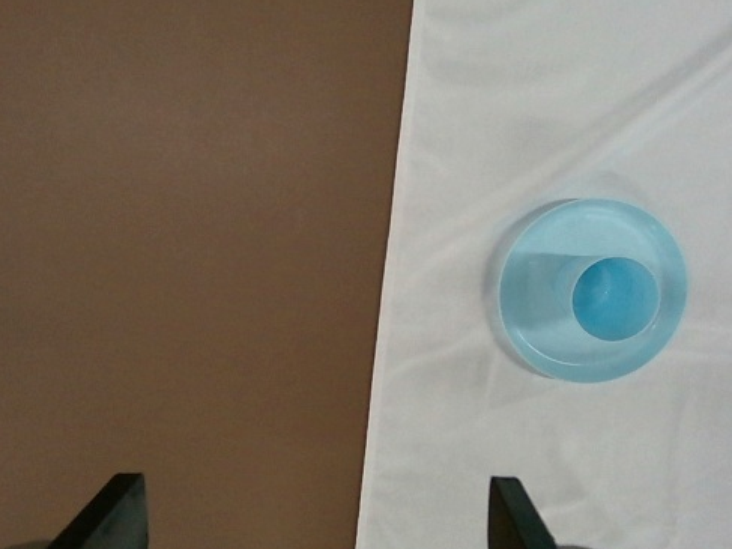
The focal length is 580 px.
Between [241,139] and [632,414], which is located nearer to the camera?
[241,139]

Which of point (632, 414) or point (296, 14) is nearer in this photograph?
point (296, 14)

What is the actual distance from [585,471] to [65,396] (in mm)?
564

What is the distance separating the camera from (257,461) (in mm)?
622

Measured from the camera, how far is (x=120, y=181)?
0.580 m

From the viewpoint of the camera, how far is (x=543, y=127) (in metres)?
0.569

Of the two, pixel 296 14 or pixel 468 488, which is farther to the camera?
pixel 468 488

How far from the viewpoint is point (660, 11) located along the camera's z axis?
55.3cm

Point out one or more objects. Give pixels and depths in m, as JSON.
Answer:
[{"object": "blue plate", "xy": [529, 319], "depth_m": 0.591}, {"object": "blue cup", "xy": [615, 300], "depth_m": 0.559}]

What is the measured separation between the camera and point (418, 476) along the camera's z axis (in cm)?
62.3

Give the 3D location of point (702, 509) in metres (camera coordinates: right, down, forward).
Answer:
(0.363, 0.253, 0.625)

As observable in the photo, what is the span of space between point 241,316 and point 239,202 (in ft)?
0.383

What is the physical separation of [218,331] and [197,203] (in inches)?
5.22

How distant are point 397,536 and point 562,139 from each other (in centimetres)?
45.2

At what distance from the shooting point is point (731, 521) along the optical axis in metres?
0.626

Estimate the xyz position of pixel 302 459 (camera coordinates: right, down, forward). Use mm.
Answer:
(-69, 199, 621)

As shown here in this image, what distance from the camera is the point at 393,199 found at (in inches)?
22.85

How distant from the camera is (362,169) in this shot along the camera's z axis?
577 millimetres
